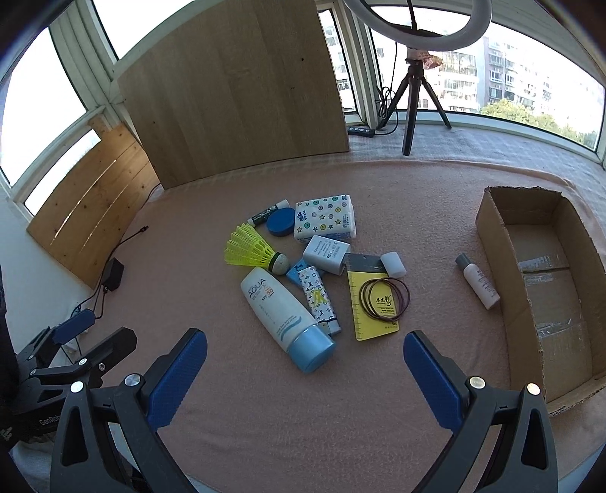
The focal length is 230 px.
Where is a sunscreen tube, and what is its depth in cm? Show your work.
Location: (289, 322)
Opposite edges: (269, 332), (301, 304)
Size in the image = sqrt((301 - 269)**2 + (332 - 304)**2) = 43 px
Actual size ~ 4.5 cm
Distance = focal length * actual size / size in the image = 230 * 4.5 / 43 = 24.1 cm
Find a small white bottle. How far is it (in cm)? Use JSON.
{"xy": [478, 281], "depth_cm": 20.1}
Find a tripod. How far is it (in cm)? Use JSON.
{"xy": [415, 77], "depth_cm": 29.7}
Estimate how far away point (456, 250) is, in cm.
24.6
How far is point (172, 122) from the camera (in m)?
0.436
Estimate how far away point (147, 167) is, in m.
0.604
